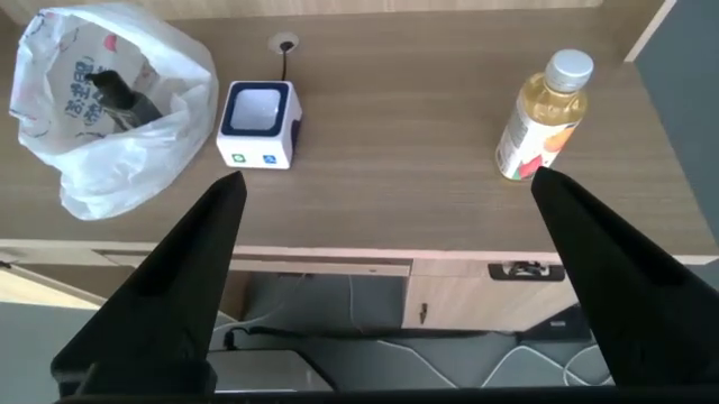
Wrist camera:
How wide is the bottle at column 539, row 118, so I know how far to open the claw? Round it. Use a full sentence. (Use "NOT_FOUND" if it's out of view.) The true width of the bottle at column 539, row 118 is 3 in.
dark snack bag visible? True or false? False.
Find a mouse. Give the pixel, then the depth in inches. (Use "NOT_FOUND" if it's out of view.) NOT_FOUND
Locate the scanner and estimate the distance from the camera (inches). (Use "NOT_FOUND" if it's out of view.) column 258, row 124, 20 in
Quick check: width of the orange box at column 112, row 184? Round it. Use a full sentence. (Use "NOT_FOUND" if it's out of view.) NOT_FOUND
